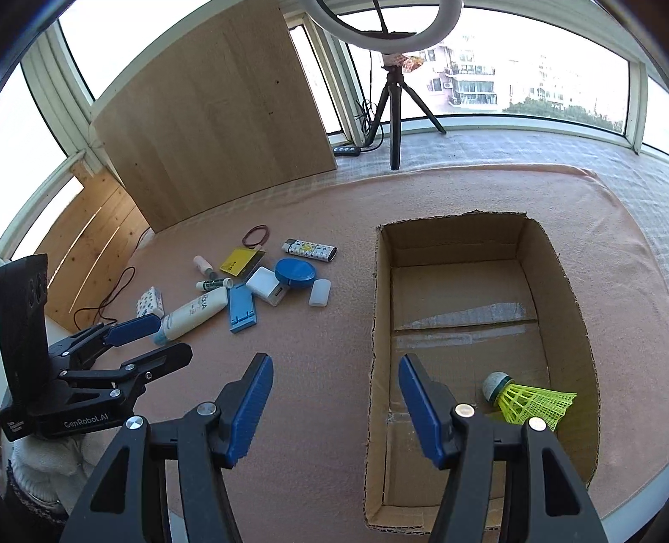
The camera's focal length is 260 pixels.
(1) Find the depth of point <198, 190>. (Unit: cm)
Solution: Approx. 53.4 cm
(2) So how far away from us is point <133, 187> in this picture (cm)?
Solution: Approx. 52.3 cm
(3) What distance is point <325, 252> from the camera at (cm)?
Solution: Approx. 33.1 cm
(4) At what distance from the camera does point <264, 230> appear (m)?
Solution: Approx. 0.425 m
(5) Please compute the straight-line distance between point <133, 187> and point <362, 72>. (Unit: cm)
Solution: Approx. 62.8 cm
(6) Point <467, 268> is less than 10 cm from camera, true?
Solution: No
